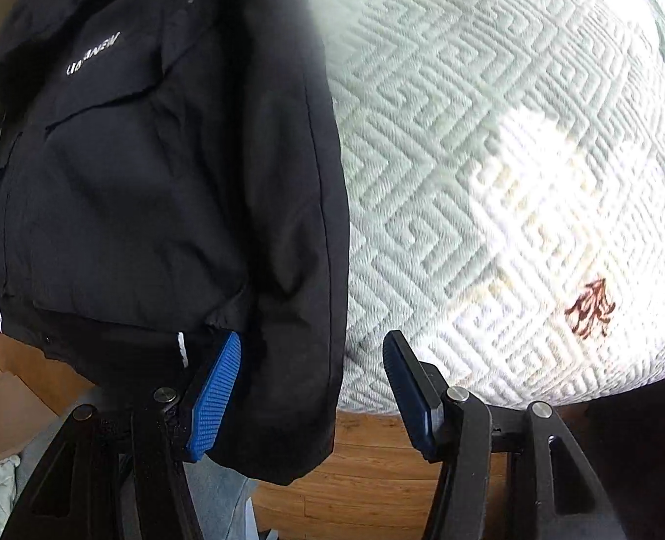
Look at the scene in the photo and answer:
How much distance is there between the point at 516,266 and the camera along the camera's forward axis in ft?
0.717

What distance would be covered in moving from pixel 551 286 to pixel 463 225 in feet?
0.340

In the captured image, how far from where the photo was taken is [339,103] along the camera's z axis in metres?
0.230

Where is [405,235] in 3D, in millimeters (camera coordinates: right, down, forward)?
(58, -27, 232)

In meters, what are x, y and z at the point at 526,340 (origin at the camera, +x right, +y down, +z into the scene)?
(0.176, 0.064, 0.225)

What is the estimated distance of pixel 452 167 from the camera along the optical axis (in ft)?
0.720

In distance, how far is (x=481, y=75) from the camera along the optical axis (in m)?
0.204

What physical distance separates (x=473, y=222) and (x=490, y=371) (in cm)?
13.4

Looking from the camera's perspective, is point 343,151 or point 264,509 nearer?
point 343,151

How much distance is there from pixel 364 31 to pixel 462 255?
0.227m

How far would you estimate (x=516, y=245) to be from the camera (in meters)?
0.217

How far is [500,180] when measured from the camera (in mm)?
213

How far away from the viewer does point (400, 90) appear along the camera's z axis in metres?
0.220

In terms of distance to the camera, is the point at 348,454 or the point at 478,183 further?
the point at 348,454

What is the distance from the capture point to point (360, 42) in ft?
0.726

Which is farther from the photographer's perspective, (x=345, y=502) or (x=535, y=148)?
(x=345, y=502)

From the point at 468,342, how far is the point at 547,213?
0.435 ft

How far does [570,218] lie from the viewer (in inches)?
8.03

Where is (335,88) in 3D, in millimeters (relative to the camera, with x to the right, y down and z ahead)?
(5, -159, 230)

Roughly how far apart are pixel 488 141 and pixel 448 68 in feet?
0.249

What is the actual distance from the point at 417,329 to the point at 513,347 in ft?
0.310
